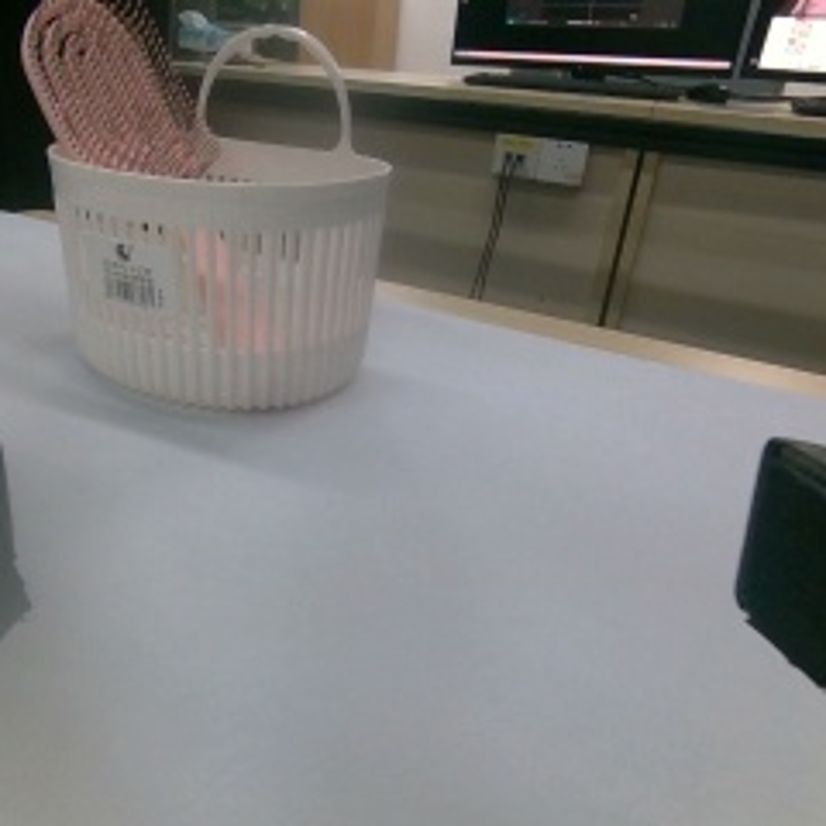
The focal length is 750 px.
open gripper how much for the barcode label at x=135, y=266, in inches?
Best guess: 1.0 inches.
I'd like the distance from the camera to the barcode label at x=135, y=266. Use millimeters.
Around 305 millimeters.
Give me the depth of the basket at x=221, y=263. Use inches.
Its depth is about 11.7 inches.
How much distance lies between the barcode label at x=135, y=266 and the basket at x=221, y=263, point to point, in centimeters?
3.7 centimeters or so.
